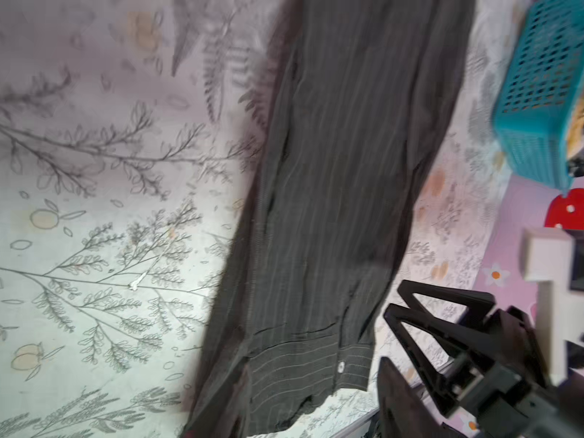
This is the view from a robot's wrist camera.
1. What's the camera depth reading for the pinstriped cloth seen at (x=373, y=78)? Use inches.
about 8 inches
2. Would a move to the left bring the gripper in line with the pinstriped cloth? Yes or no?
no
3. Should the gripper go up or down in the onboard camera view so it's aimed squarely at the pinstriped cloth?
up
